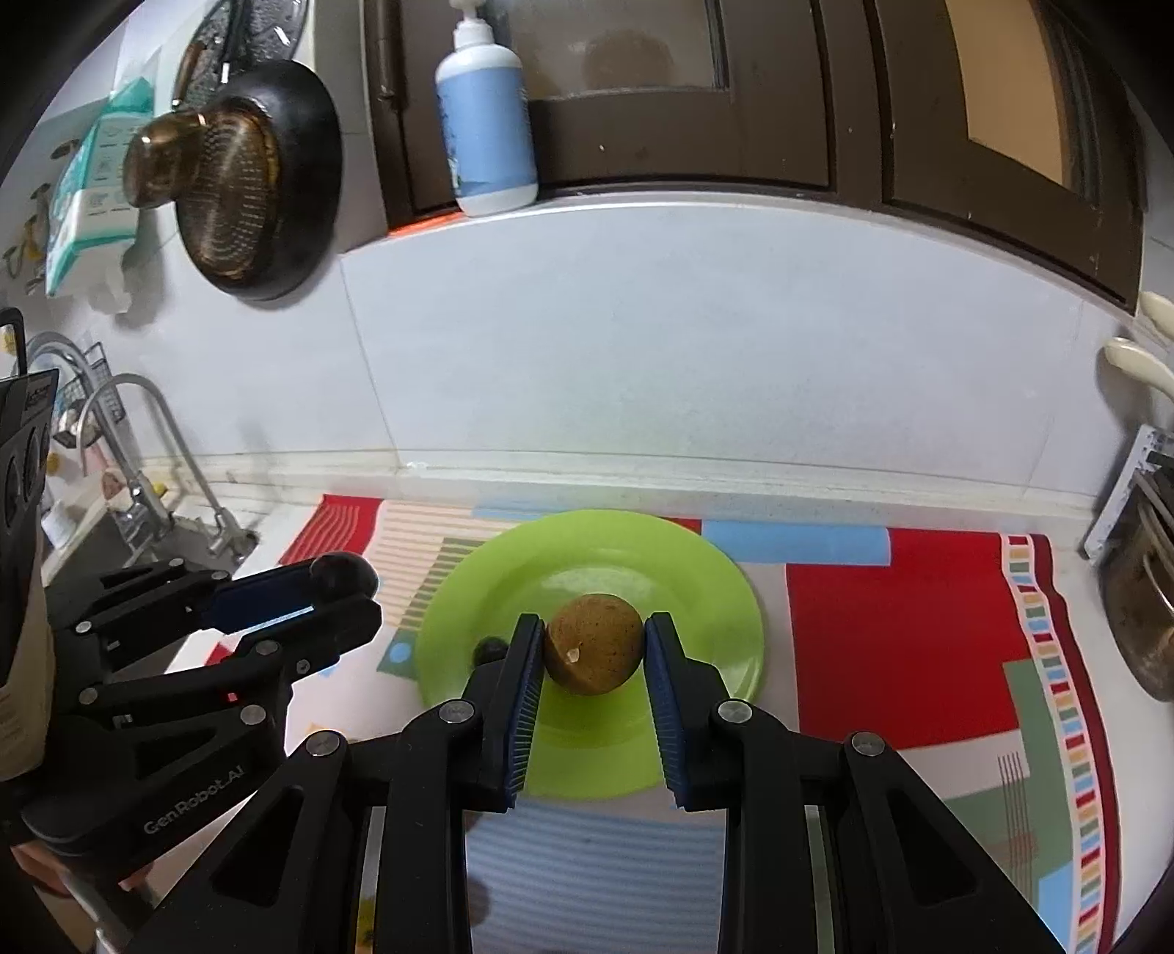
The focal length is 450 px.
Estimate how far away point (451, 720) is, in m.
0.075
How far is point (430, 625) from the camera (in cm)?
27.7
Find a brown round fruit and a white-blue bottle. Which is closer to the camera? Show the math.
Brown round fruit: pixel (595, 641), depth ~ 10.8 cm
White-blue bottle: pixel (488, 125), depth ~ 20.6 cm
Compare the depths: 10.8 < 20.6
Closer: brown round fruit
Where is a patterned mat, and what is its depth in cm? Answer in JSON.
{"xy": [903, 623], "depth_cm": 25.4}
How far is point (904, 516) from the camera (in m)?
0.298
